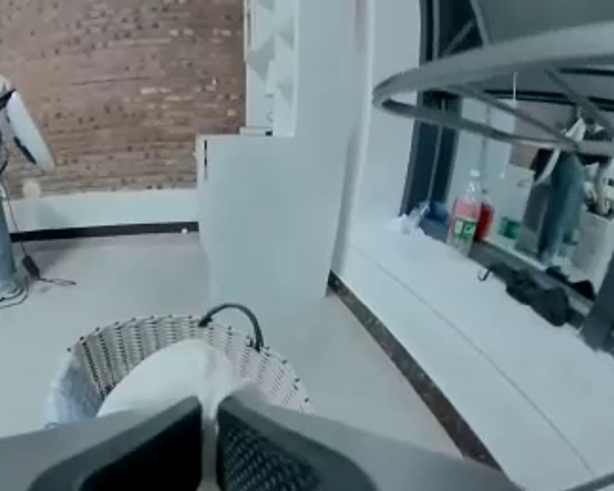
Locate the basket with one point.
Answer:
(154, 345)

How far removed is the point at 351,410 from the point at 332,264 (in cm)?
82.1

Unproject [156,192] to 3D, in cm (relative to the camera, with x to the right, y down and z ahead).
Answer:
(-114.3, -43.3, 199.8)

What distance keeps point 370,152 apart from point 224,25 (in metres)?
1.519

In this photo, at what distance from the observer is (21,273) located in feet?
3.798

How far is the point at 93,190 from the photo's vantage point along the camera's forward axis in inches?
70.56

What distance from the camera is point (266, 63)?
5.753ft

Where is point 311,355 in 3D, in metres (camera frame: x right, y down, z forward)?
(0.032, 0.428, 1.110)

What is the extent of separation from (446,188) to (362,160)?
0.510m

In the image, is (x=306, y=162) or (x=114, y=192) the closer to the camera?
(x=306, y=162)

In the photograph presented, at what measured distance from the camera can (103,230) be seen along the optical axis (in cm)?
189.9

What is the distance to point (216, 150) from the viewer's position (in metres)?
1.031

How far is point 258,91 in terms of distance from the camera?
1.874 meters

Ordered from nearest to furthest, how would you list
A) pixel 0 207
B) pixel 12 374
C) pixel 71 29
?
pixel 12 374
pixel 0 207
pixel 71 29

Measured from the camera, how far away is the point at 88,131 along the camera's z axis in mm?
1627

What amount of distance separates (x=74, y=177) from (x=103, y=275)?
3.202ft

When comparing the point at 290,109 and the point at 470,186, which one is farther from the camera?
the point at 290,109

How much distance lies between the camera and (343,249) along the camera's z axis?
1.483m
